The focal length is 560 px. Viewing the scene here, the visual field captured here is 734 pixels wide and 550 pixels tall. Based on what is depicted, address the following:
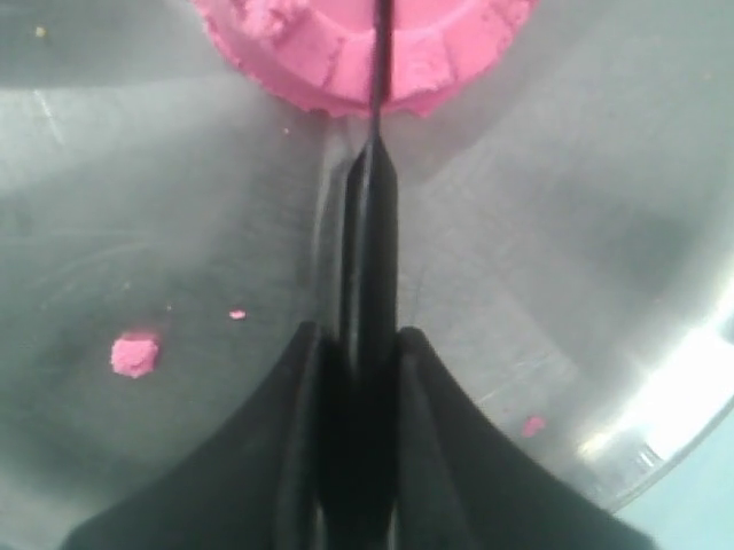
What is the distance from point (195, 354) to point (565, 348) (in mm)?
91

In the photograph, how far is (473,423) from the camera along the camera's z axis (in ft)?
0.298

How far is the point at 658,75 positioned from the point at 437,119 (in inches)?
2.17

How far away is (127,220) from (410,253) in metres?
0.064

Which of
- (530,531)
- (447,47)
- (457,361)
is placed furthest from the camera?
(457,361)

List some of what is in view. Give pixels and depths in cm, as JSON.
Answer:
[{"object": "knife handle", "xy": [368, 252], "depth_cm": 10.8}, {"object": "pink crumb", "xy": [134, 354], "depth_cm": 12.8}]

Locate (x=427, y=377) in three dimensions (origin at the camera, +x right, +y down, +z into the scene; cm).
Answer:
(1.1, 2.4, 10.5)

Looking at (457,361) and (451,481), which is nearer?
(451,481)

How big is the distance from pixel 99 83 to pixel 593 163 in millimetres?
113

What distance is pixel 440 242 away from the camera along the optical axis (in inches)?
5.33

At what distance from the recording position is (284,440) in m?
0.084

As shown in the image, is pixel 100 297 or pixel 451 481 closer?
pixel 451 481

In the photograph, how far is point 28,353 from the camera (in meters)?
0.124

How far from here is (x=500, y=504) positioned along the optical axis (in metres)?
0.069

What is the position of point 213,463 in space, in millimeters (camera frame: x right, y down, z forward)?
(-20, 28, 75)

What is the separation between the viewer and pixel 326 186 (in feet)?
0.426

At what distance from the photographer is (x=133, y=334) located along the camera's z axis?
127mm

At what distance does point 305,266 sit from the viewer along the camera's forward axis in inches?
5.18
